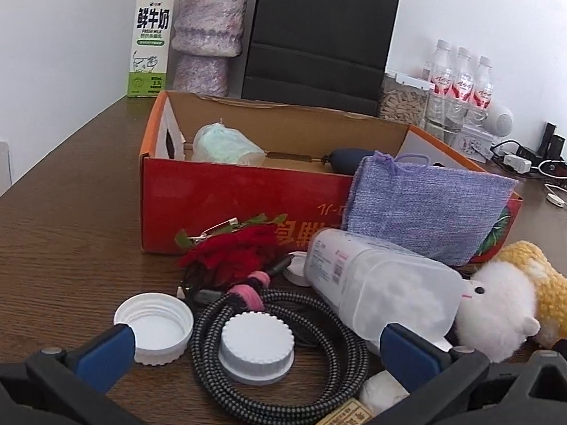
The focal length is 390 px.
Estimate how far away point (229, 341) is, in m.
0.187
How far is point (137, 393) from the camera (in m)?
0.168
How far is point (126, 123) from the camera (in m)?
0.524
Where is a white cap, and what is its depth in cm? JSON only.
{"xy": [257, 344], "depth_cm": 18.8}
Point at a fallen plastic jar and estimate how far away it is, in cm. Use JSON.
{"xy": [380, 287], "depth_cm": 17.8}
